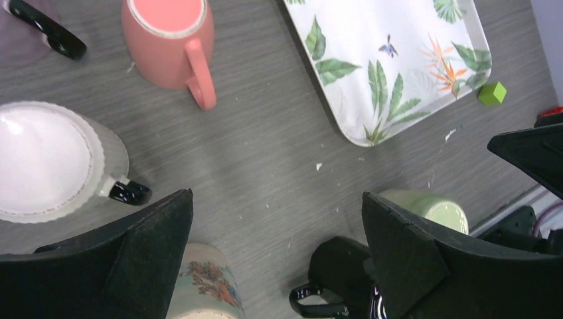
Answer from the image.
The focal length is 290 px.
Where would you grab the pink mug at (168, 30), its left or right side, to pull it in toward the middle of the image? -> right
A hand sweeping in sideways from the left side of the frame would come level with which one first, the pale green mug at (429, 205) or the pink mug at (168, 30)? -> the pink mug
A robot reported the pale green mug at (429, 205) as the more distant object compared with the pink mug at (168, 30). Was that report accurate? -> yes
If I rotate the picture 270 degrees clockwise, is the gripper above or below the pale green mug at (429, 205)? -> below
